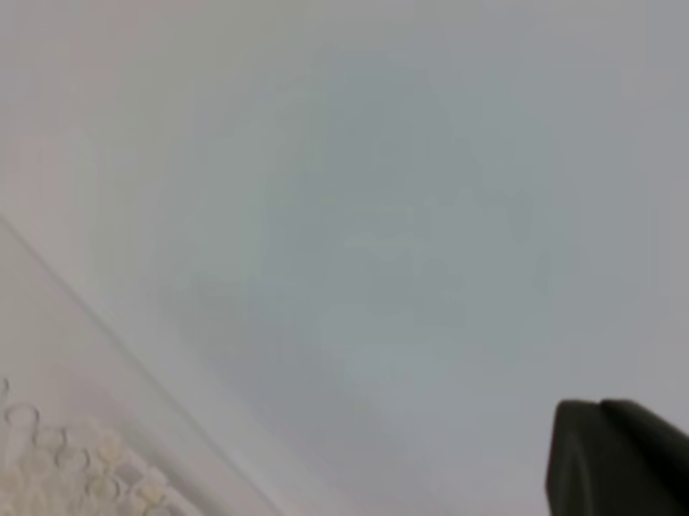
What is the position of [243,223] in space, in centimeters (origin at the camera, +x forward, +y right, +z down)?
(49.6, -6.7, -4.1)

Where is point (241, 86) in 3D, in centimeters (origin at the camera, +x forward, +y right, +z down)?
(48.1, -6.7, -14.0)

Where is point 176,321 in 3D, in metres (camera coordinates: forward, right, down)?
(0.561, -0.134, 0.038)

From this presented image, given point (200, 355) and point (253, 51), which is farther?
point (200, 355)

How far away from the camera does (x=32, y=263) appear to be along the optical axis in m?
0.65

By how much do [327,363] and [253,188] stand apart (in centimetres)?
14.1

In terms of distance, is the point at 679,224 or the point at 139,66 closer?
the point at 679,224

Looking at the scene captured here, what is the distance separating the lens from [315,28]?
1.437 feet

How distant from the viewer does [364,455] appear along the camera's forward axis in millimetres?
451

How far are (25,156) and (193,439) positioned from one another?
0.33 m

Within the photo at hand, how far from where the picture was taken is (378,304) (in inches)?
16.86

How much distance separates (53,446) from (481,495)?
9.75 inches

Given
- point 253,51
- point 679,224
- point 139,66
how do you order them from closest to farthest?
point 679,224
point 253,51
point 139,66

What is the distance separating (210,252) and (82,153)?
0.18 metres

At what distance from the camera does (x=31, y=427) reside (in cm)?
31.2

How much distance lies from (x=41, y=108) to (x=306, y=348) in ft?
1.19

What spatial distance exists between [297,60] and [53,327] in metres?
0.33

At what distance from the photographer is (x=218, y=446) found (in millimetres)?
537

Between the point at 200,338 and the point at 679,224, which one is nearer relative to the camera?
the point at 679,224

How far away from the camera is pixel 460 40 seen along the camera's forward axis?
380mm

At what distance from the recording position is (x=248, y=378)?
0.52 m

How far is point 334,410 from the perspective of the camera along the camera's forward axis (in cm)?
46.3

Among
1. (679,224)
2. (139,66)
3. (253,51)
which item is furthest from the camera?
(139,66)
